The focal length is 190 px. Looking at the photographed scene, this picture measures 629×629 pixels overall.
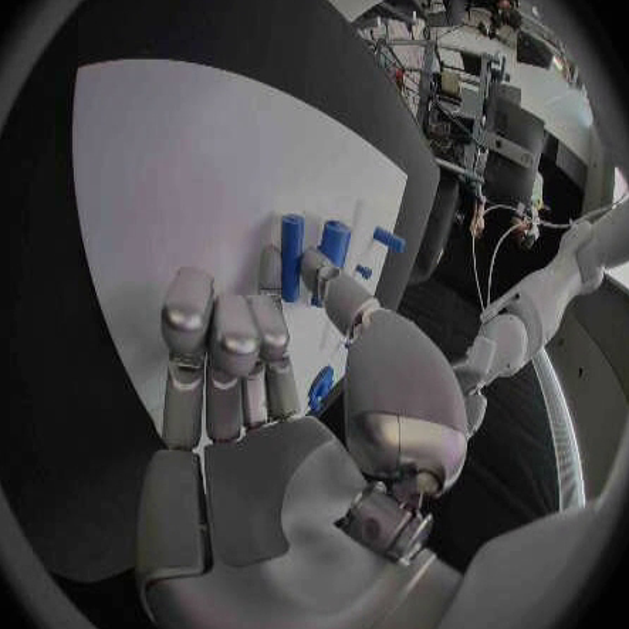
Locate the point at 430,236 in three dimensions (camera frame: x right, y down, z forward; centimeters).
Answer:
(85.8, -44.8, 120.3)

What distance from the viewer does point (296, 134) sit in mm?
105

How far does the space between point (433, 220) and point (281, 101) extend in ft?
4.737

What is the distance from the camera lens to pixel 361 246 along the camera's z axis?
9.22 inches

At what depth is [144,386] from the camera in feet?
0.310

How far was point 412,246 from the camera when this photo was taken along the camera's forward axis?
51.5 cm

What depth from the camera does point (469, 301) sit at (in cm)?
269.2

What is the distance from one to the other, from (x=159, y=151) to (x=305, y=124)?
9.5 cm

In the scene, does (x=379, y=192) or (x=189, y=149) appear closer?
(x=189, y=149)

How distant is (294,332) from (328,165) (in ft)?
0.457

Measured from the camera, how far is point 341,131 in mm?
131

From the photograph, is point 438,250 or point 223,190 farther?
point 438,250

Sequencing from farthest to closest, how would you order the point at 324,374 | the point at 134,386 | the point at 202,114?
the point at 324,374 → the point at 134,386 → the point at 202,114

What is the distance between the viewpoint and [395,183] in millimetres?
249

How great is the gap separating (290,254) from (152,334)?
0.100 m

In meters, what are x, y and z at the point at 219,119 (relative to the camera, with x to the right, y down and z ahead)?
(-0.048, -0.081, 0.070)

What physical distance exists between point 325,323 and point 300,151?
0.177 meters

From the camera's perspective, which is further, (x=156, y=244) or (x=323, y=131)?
(x=323, y=131)

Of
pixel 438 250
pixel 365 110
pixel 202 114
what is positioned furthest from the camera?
pixel 438 250

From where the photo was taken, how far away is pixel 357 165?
16.4 cm

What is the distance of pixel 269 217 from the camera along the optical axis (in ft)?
0.397

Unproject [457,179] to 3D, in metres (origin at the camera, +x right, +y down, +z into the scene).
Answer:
(0.996, -0.723, 0.965)

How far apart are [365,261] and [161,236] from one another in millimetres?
246
